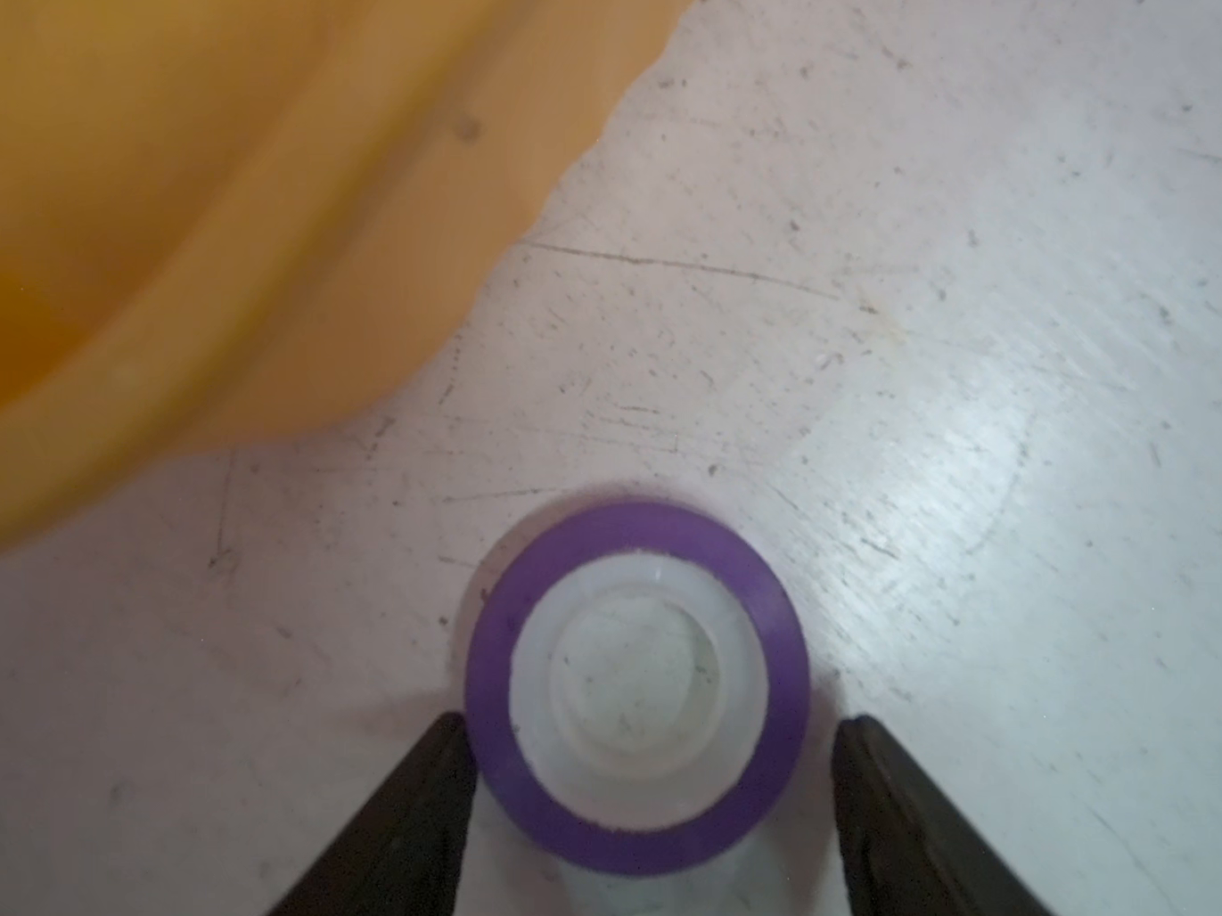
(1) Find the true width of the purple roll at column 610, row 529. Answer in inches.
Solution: 2.2 inches
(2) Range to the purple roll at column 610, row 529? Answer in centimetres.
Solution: 9.6 centimetres
